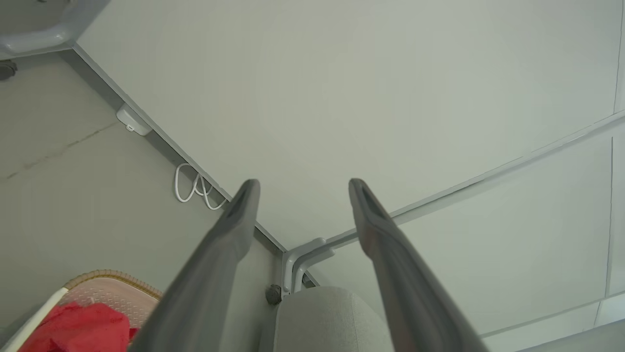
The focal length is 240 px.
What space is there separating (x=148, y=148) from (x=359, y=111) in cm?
63.3

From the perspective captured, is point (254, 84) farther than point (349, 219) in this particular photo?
No

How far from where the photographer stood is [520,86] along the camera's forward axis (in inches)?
24.67

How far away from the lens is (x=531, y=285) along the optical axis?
1101 millimetres

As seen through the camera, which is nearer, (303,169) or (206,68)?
(206,68)

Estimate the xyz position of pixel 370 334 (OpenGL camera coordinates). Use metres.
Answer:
(0.146, -0.423, -0.600)

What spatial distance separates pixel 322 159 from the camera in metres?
0.747

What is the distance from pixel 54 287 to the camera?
0.389 m

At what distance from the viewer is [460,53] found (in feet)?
1.922

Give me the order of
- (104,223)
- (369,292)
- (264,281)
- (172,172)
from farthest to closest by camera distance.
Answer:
(369,292) → (264,281) → (172,172) → (104,223)

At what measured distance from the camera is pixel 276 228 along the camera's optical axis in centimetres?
90.6

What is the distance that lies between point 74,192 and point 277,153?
0.480 meters

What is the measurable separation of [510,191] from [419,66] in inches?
22.67

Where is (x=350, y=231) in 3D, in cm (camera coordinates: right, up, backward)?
(14.7, -24.6, -92.7)

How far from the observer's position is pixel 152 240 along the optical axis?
1.948ft

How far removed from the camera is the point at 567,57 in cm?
58.3

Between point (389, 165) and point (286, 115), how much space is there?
0.361 metres

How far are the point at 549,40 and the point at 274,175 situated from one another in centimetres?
82.0

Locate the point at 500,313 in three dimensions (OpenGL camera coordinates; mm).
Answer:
(1008, -777, -1232)

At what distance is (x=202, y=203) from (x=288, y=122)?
0.408 metres

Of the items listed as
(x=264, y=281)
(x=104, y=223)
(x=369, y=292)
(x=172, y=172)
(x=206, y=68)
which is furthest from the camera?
(x=369, y=292)

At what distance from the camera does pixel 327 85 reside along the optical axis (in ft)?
2.055

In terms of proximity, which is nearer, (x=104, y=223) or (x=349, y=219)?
(x=104, y=223)
